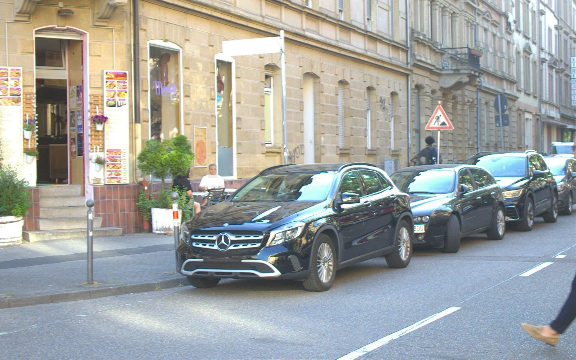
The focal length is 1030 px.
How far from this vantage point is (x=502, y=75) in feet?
178

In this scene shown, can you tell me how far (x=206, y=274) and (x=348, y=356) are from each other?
413 centimetres

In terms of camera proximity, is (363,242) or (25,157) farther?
(25,157)

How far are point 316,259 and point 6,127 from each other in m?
8.42

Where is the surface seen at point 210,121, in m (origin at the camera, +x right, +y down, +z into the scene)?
(-1.65, -1.19, 22.39)

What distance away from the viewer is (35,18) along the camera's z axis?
1827 cm

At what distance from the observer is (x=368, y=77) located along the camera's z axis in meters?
32.8

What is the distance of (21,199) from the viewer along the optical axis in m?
17.5

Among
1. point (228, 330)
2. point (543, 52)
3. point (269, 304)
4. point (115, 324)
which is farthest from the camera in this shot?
point (543, 52)

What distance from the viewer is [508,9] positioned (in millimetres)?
56395

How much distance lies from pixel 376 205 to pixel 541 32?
5738cm

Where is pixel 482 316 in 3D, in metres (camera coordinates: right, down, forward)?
(1.92, 1.36, 10.03)

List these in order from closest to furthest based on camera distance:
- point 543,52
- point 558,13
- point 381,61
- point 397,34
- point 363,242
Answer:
point 363,242
point 381,61
point 397,34
point 543,52
point 558,13

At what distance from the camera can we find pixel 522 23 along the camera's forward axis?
5831cm

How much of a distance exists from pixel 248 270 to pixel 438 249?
5646 mm

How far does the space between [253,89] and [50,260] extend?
10195 millimetres

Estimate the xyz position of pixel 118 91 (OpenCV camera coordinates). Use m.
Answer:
(-3.13, -1.56, 19.12)

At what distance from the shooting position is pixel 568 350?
796 cm

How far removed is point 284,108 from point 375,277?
13.6 m

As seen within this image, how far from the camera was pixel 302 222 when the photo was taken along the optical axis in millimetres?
11715

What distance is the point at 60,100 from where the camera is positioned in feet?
82.4

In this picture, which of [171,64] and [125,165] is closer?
[125,165]
